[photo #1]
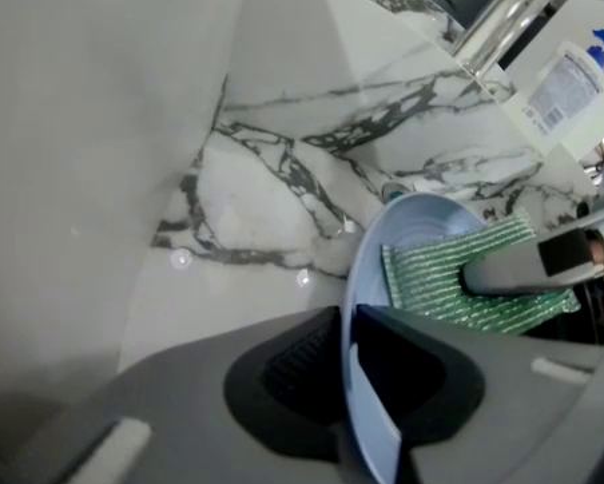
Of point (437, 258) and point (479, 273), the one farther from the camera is point (437, 258).
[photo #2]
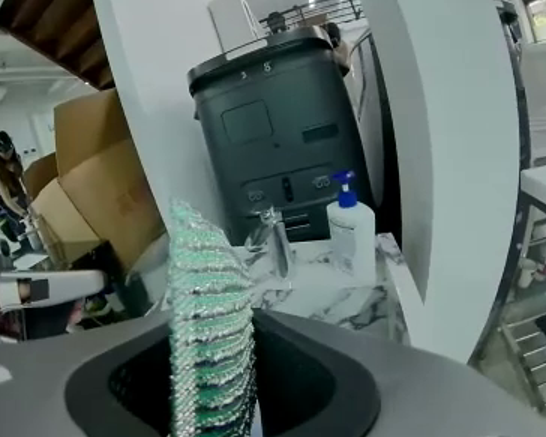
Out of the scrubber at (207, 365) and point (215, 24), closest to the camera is the scrubber at (207, 365).
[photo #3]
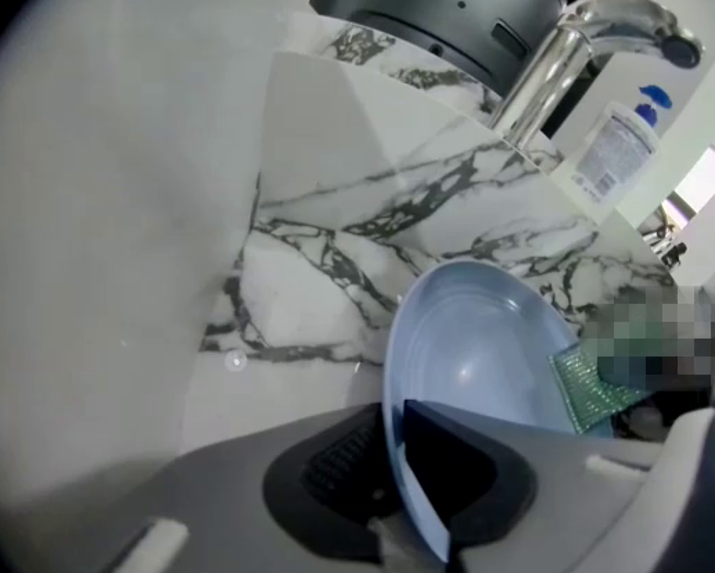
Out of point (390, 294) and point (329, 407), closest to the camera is point (329, 407).
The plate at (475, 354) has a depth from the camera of 13.7 cm.
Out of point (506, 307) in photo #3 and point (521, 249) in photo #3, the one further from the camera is point (521, 249) in photo #3.
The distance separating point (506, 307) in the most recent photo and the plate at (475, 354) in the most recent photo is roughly 6.4 cm.
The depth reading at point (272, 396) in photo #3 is 9.8 cm.
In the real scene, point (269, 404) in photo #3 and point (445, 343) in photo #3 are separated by 11.6 cm, point to point.
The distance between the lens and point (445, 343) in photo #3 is 13.4 cm.
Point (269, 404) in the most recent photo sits 9.5 cm from the camera.
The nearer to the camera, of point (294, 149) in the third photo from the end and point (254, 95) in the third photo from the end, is point (254, 95) in the third photo from the end.
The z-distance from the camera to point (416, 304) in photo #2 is 28.7 cm.
